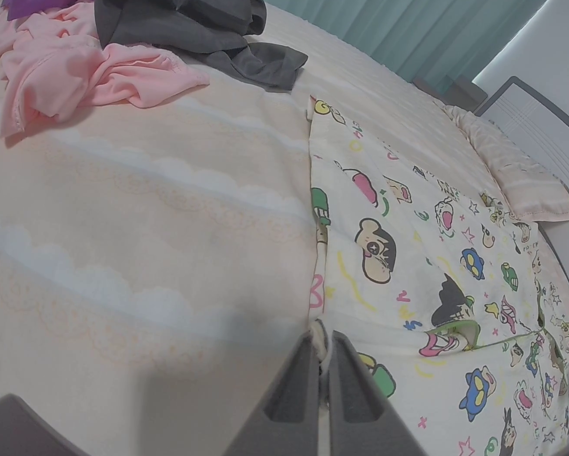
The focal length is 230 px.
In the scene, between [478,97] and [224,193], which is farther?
[478,97]

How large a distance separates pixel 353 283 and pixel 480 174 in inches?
24.74

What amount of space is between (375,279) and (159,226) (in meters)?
0.12

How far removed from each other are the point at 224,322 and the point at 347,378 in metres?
0.06

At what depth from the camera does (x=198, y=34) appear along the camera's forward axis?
188mm

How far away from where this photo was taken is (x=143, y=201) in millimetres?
114

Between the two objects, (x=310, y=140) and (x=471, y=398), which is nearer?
(x=471, y=398)

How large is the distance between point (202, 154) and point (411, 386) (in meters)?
0.19

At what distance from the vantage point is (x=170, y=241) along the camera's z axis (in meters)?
0.11

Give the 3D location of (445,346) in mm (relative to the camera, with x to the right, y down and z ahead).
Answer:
(101, 80, 114)

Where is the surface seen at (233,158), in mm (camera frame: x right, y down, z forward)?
(-36, -48, 154)

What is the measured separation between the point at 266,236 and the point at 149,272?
0.06 meters

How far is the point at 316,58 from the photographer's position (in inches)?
15.37

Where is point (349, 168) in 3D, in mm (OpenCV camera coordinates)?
(55, -51, 185)

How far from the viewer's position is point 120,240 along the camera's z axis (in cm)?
9.9

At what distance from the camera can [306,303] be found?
11.7 centimetres

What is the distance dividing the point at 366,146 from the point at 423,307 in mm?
164

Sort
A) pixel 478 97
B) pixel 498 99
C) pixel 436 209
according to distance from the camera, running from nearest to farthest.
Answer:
pixel 436 209 → pixel 498 99 → pixel 478 97

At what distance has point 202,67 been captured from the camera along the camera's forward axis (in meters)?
0.21

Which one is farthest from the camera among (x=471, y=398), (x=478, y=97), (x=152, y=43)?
(x=478, y=97)

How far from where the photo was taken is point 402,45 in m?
1.01

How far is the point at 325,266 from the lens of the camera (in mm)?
129

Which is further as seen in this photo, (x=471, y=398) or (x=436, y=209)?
(x=436, y=209)
